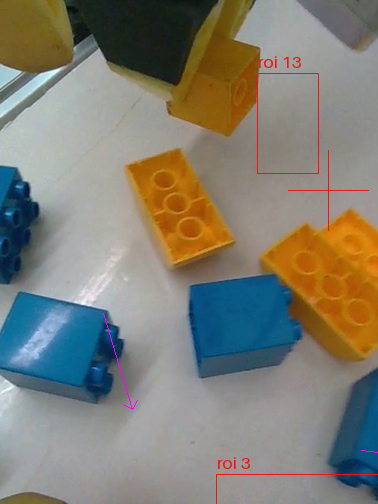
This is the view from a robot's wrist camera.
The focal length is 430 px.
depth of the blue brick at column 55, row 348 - 16.3 cm
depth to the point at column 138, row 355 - 19.4 cm
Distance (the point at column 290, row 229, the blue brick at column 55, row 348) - 13.5 cm
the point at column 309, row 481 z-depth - 16.8 cm
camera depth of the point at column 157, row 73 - 18.8 cm
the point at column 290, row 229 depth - 23.1 cm
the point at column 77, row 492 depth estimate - 16.5 cm
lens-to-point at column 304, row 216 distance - 23.6 cm
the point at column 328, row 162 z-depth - 25.7 cm
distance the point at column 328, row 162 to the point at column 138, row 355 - 16.0 cm
